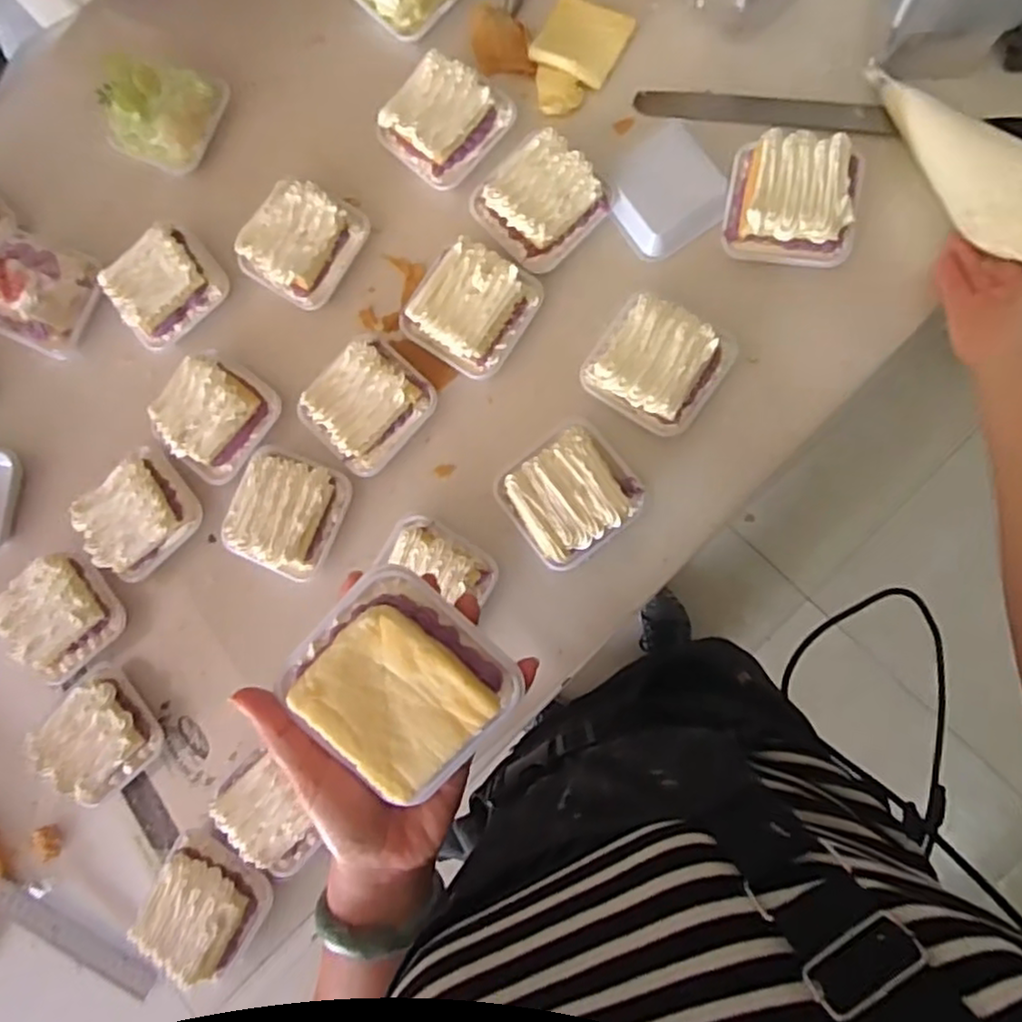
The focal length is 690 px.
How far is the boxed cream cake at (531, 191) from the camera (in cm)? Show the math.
Endpoints: (585, 157), (499, 243)
Real span ≈ 10.1 cm
Span in the image = √((585 - 499)² + (243 - 157)²) = 122 px
Distance from the camera = focal length · real span / span in the image = 690 · 10.1 / 122 = 57.1 cm
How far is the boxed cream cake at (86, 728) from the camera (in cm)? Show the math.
Endpoints: (42, 778), (140, 695)
Real span ≈ 11.0 cm
Span in the image = √((140 - 42)² + (778 - 695)²) = 128 px
Distance from the camera = focal length · real span / span in the image = 690 · 11.0 / 128 = 59.3 cm
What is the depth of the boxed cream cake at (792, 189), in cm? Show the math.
Endpoints: (795, 129), (795, 266)
Real span ≈ 10.8 cm
Span in the image = 266 - 129 = 137 px
Distance from the camera = focal length · real span / span in the image = 690 · 10.8 / 137 = 54.4 cm
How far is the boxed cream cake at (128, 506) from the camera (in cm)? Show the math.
Endpoints: (89, 558), (182, 478)
Real span ≈ 10.8 cm
Span in the image = √((182 - 89)² + (558 - 478)²) = 123 px
Distance from the camera = focal length · real span / span in the image = 690 · 10.8 / 123 = 60.6 cm
